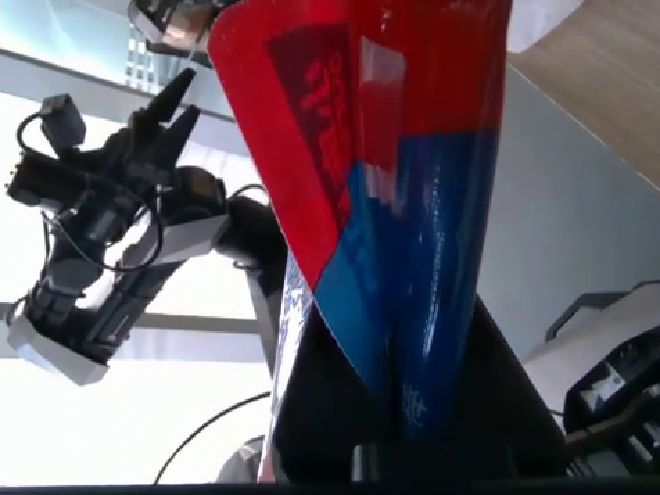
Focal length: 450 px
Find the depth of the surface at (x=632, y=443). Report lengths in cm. 84.5
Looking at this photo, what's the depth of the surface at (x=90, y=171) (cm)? 54.0
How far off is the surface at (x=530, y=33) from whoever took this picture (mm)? 466
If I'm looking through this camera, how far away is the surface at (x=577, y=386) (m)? 0.986
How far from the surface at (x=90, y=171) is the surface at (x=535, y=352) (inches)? 40.9
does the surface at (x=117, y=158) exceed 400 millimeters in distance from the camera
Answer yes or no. yes
